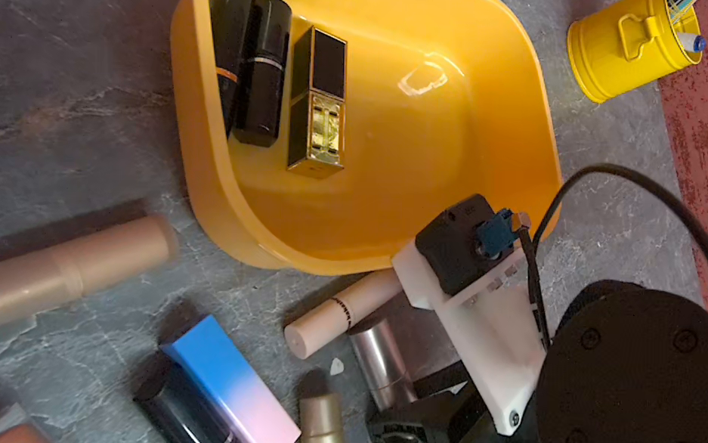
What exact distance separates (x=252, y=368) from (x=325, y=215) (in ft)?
0.278

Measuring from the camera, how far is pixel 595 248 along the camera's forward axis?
0.486m

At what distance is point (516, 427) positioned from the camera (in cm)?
20.8

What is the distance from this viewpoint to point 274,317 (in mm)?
287

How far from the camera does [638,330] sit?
130 mm

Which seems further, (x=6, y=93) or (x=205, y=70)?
(x=6, y=93)

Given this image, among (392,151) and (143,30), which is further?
(392,151)

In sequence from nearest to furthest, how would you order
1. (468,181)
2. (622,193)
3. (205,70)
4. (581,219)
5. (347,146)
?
(205,70), (347,146), (468,181), (581,219), (622,193)

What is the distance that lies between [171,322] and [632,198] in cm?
50.8

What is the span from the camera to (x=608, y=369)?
13.2 cm

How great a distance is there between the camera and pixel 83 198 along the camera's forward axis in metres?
0.252

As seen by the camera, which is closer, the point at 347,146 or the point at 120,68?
the point at 120,68

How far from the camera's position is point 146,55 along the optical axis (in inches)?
10.90

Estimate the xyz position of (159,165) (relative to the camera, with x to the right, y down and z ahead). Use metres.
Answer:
(-0.085, -0.025, 0.270)

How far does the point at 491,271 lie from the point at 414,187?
147 mm

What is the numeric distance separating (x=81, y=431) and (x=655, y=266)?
1.875 ft

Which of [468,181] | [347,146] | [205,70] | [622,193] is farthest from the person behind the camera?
[622,193]

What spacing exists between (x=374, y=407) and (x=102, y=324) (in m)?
0.143

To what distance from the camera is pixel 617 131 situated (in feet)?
1.852

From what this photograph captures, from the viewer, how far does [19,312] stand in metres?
0.224

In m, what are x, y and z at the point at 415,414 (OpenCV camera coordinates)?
(0.031, 0.088, 0.251)

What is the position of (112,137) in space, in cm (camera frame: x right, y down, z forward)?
(-10.1, -3.5, 26.2)

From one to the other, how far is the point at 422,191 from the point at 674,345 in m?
0.242
